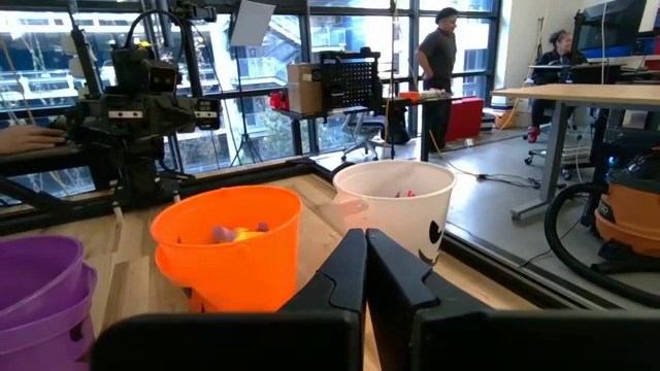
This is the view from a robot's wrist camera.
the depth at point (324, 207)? Around 2.0 feet.
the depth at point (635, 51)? Around 9.6 feet.
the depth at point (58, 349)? Around 0.8 feet.
